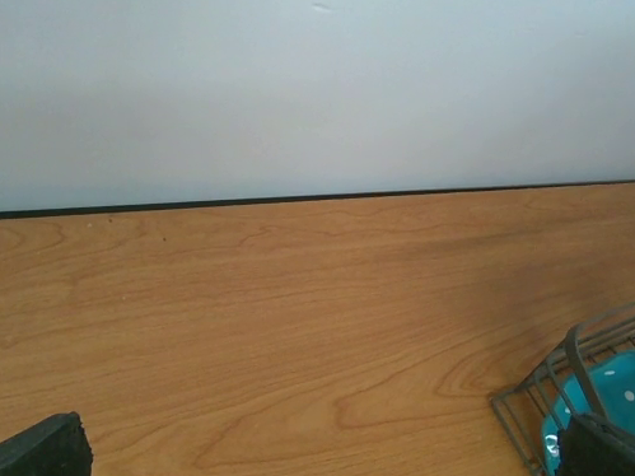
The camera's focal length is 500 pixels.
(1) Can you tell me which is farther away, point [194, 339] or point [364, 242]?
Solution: point [364, 242]
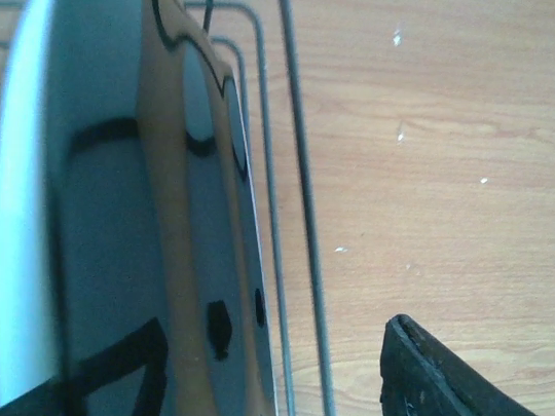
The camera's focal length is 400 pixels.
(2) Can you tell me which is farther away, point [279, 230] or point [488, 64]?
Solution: point [488, 64]
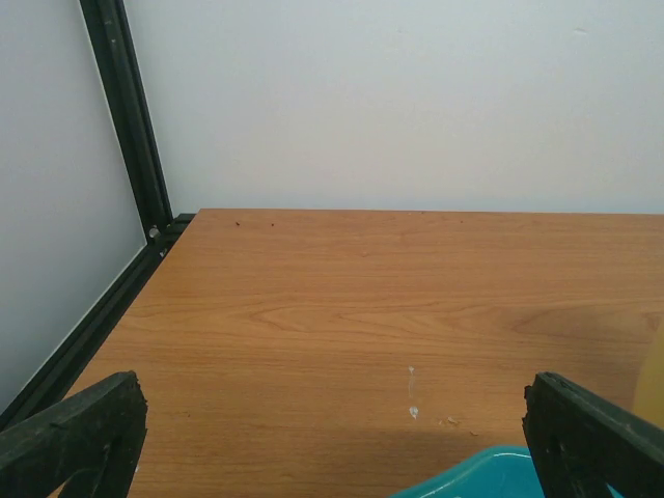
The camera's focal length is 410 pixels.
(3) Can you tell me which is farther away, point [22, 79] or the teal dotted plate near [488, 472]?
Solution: point [22, 79]
